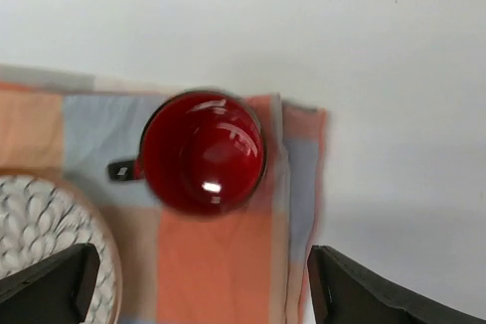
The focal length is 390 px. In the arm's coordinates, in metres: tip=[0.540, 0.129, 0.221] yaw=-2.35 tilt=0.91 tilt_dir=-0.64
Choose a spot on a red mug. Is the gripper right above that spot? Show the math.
Red mug: at (202, 157)
Spot straight below the gripper: (248, 232)
Gap right in the image ≈ -0.040 m
Gap up in the image ≈ 0.065 m
Image right, in the arm's axes = (cos(yaw), sin(yaw)) = (cos(-2.35), sin(-2.35)) = (-0.703, -0.711)
Image up, in the arm's axes = (-sin(yaw), cos(yaw)) = (0.711, -0.703)
Move = gap right × image right + gap up × image up = -0.040 × (-0.703, -0.711) + 0.065 × (0.711, -0.703) = (0.074, -0.017) m
Goal = tip + move = (0.540, 0.129) + (0.074, -0.017) = (0.614, 0.112) m
Length of the move = √(0.074² + (-0.017)²) = 0.076 m
Lined up (within 0.02 m)? 0.076 ≥ 0.02, so no
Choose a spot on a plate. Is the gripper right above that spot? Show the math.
Plate: at (1, 221)
Spot straight below the gripper: (248, 232)
Gap right in the image ≈ -0.235 m
Gap up in the image ≈ 0.009 m
Image right, in the arm's axes = (cos(yaw), sin(yaw)) = (cos(-2.35), sin(-2.35)) = (-0.703, -0.711)
Image up, in the arm's axes = (-sin(yaw), cos(yaw)) = (0.711, -0.703)
Move = gap right × image right + gap up × image up = -0.235 × (-0.703, -0.711) + 0.009 × (0.711, -0.703) = (0.172, 0.161) m
Goal = tip + move = (0.540, 0.129) + (0.172, 0.161) = (0.712, 0.290) m
Length of the move = √(0.172² + 0.161²) = 0.236 m
Lined up (within 0.02 m)? 0.236 ≥ 0.02, so no
